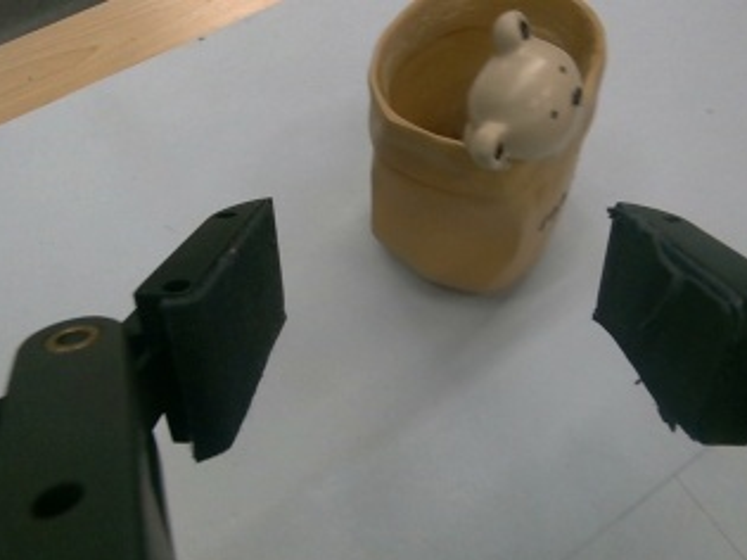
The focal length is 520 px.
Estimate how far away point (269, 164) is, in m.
0.23
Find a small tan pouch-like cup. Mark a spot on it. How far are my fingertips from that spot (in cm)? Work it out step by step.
Where the fingertips would meet: pixel (430, 262), depth ≈ 10.8 cm
Small tan pouch-like cup: pixel (465, 217), depth ≈ 16.1 cm
Forward = object depth - fingertip depth = 16.1 - 10.8 = 5.3 cm
Right of the fingertips ≈ 1.3 cm
Down from the fingertips ≈ -1.7 cm
Straight-line distance = √(forward² + right² + down²) = √(5.3² + 1.3² + (-1.7)²) = 5.7 cm
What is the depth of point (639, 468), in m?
0.17
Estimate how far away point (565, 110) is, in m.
0.12
